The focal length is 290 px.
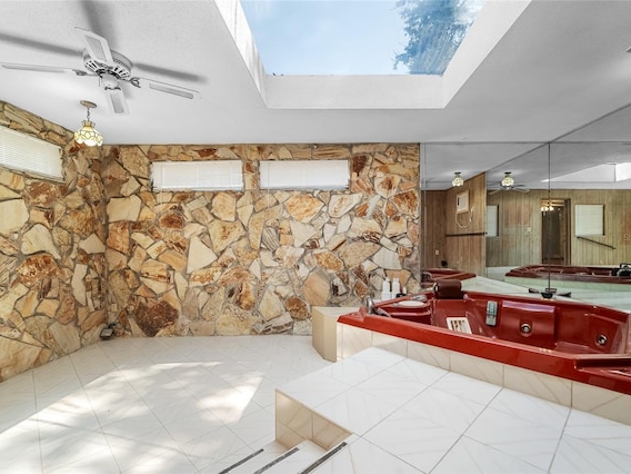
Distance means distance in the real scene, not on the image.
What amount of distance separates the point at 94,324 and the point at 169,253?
3.72ft

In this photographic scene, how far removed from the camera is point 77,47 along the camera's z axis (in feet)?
5.45

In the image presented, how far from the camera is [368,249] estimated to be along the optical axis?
3.43m

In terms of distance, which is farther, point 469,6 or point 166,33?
point 469,6

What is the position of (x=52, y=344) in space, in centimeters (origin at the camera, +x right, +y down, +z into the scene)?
(-254, 104, 269)

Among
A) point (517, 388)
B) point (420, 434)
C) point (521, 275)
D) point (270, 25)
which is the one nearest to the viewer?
point (420, 434)

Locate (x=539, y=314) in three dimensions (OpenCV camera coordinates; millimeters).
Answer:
(1797, 622, 2358)

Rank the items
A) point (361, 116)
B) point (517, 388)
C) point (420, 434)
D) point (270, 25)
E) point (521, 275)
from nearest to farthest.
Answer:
point (420, 434)
point (517, 388)
point (270, 25)
point (361, 116)
point (521, 275)

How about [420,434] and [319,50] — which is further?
[319,50]

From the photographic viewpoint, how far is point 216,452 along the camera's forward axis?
1521 mm

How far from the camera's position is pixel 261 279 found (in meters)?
3.40

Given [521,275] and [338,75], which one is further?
[521,275]

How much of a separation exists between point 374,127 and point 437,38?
2.81 feet

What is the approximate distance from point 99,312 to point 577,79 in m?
4.94

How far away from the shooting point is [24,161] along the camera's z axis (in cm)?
246

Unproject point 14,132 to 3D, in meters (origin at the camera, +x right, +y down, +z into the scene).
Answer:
(-2.57, -0.89, 2.37)

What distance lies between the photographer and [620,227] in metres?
2.74

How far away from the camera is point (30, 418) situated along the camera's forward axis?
1803mm

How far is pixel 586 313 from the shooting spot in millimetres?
2219

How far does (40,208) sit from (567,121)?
505cm

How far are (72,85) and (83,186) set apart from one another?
1.44 m

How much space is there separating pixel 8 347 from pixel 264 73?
122 inches

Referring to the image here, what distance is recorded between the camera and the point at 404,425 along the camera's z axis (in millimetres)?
1106
